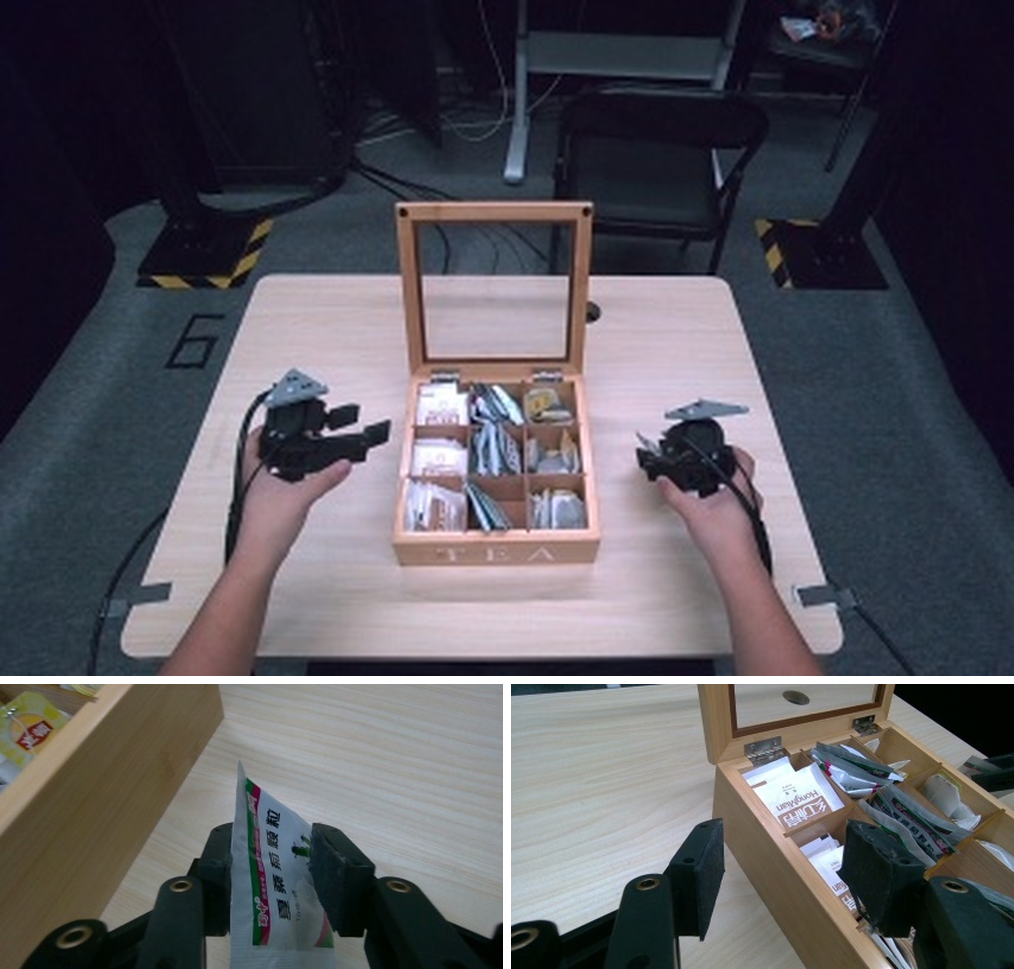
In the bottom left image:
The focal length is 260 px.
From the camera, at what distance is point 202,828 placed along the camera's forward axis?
16.1 cm

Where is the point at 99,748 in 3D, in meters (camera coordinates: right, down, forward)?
(-0.062, -0.033, 0.106)

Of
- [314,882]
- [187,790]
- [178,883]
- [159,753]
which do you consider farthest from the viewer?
[187,790]

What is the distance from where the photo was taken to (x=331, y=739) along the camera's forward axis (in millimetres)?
186

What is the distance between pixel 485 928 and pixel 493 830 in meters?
0.058

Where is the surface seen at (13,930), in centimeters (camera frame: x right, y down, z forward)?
(-9.0, 3.9, 9.8)

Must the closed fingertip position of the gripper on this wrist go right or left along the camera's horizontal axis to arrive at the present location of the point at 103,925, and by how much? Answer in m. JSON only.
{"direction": "left", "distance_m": 0.042}

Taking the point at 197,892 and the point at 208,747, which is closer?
the point at 197,892

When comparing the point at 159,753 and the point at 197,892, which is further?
the point at 159,753

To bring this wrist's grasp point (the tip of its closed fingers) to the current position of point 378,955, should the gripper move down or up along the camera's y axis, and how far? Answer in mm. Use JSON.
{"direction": "down", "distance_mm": 24}

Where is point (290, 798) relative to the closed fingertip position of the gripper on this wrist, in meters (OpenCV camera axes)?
(0.017, -0.027, 0.055)

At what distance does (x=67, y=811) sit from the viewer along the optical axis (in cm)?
10.2

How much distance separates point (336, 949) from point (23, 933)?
0.136m

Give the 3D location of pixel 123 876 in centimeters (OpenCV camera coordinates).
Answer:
(-7.4, 2.9, 15.0)

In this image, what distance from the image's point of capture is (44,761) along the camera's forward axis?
9.3 centimetres

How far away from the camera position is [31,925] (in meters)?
0.104

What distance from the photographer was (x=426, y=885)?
0.454ft

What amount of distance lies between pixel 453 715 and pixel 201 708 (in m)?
0.183

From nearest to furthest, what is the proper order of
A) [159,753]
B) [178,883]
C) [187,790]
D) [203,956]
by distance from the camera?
1. [203,956]
2. [178,883]
3. [159,753]
4. [187,790]

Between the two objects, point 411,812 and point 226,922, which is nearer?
point 226,922

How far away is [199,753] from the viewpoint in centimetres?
18.5

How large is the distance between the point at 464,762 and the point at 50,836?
0.235 m

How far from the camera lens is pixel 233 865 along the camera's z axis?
0.080 m

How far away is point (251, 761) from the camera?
0.182 metres

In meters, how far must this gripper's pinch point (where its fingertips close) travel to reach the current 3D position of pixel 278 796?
0.063

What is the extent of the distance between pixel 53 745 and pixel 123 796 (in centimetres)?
3.6

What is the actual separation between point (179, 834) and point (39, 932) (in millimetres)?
80
